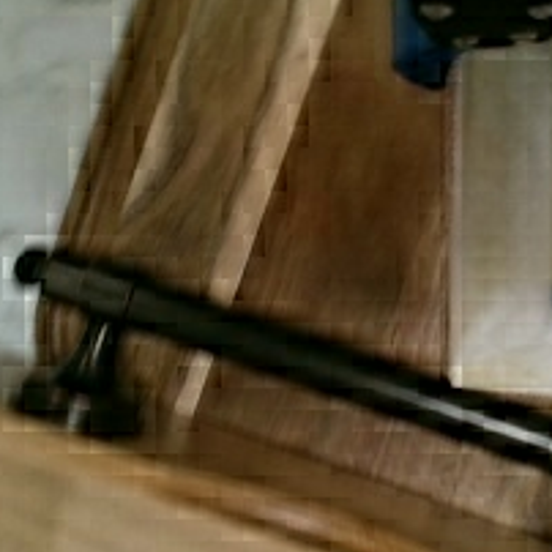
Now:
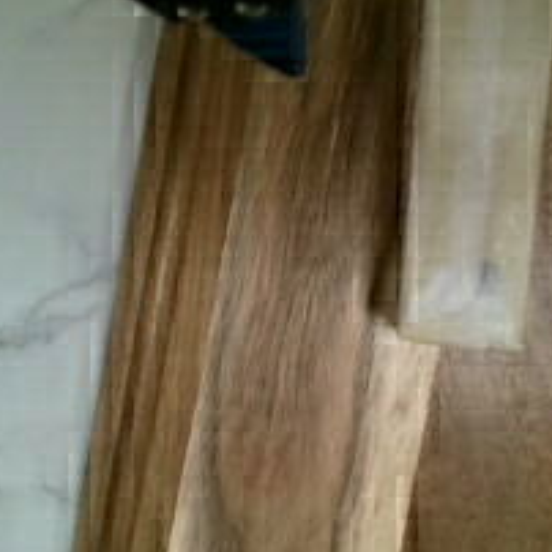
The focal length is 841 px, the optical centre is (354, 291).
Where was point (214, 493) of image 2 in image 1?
[183, 95]
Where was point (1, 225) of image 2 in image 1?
out of view
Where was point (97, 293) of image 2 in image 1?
out of view
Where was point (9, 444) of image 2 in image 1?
[70, 64]
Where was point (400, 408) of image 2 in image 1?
[300, 59]
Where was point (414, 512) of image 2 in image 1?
[299, 124]
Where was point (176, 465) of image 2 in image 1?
[163, 75]
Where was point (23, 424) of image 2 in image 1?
[80, 53]
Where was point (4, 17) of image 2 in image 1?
out of view
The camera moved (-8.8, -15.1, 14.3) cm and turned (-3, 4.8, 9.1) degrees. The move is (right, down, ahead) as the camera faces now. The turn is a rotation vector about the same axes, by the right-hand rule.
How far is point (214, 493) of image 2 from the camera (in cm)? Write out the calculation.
Same point in image 1: (183, 95)
Lens distortion: small
With the camera's turn undone = (183, 95) rotated by (3, -4.8, -9.1) degrees = (72, 80)
Shift in y = 80 - 493 = -413 px
Pixels from centre = 80 - 291 = -211 px
Depth = (focal length * move down - pixels from centre * move ahead) / shift = (841 * (-15.1) - (-211) * 14.3) / (-413) = (-12699.1 - (-3017.3)) / (-413) = -9681.8 / (-413) = 23.4 cm
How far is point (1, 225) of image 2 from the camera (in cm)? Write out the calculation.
Same point in image 1: out of view, so can't triangulate
Depth ≈ 24.5 cm
